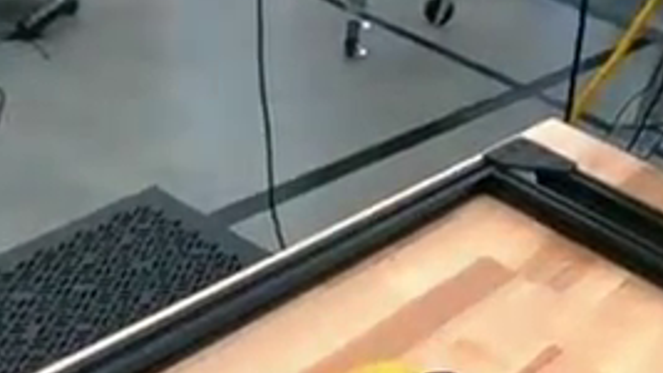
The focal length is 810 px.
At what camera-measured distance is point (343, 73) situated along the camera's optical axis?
2.914m

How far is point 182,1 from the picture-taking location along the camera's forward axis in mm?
3251

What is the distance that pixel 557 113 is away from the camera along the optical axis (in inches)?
113.15

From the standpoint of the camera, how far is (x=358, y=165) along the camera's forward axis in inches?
93.89

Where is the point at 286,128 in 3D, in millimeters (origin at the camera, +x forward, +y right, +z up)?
(2514, -136, 174)

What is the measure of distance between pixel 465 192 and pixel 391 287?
14.5cm

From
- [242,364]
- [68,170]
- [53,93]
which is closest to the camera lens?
[242,364]

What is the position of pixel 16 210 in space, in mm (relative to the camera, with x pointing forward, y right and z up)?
(1957, -761, -60)

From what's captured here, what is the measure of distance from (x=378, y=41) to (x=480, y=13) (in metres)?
0.651

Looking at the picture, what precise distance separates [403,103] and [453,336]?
2284mm

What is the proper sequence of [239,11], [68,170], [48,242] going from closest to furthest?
1. [48,242]
2. [68,170]
3. [239,11]

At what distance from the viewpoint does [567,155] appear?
74.7cm

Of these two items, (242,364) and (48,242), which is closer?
(242,364)

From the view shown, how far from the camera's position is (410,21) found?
3.422 metres

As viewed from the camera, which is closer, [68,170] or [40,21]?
[68,170]

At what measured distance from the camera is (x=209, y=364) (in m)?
0.472

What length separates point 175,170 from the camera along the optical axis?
2.213 meters

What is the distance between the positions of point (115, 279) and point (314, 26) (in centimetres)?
247.8

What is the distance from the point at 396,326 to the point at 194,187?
168.3cm

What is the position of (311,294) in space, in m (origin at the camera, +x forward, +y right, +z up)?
(0.539, -0.013, -0.073)

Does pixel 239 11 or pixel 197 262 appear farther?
pixel 239 11

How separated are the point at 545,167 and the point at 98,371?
425 millimetres

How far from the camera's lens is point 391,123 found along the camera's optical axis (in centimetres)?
263.3
